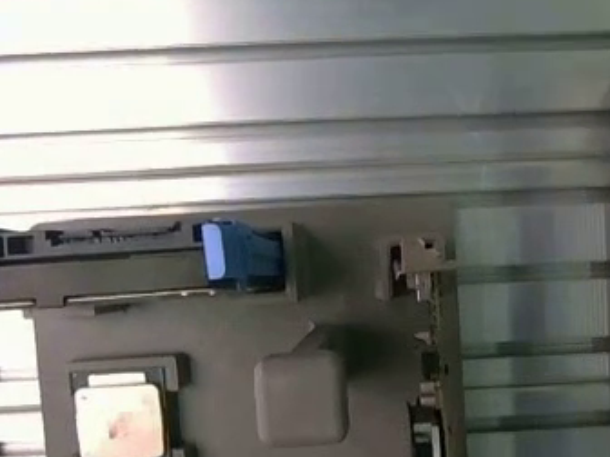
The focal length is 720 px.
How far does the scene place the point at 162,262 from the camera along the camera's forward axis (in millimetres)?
225

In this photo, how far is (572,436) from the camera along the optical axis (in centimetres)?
35.6

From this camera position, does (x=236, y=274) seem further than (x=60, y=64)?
No

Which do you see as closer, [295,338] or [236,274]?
[236,274]

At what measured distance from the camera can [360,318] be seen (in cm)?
36.7

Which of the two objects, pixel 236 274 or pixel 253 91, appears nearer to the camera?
pixel 236 274

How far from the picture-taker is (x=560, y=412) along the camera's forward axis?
357 millimetres

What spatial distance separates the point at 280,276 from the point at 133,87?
0.448ft

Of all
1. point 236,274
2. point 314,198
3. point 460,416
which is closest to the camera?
point 236,274

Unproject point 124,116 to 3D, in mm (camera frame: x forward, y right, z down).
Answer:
(392, -92, -56)

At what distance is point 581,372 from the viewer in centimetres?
35.7

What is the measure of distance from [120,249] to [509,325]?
217 mm

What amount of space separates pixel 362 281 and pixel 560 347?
0.110m

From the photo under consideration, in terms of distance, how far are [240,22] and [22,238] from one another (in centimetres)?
19.7

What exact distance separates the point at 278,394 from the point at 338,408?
2.0cm

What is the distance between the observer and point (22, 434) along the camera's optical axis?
15.21 inches

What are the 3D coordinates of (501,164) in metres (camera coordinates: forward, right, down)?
(0.368, 0.102, -0.033)

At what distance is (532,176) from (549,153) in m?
0.015

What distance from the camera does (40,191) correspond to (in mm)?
395

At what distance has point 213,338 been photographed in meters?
0.372

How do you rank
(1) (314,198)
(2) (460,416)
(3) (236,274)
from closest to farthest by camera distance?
(3) (236,274)
(2) (460,416)
(1) (314,198)

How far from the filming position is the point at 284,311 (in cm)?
37.0

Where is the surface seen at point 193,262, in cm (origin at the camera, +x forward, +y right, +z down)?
(22.4, -3.3, 1.1)
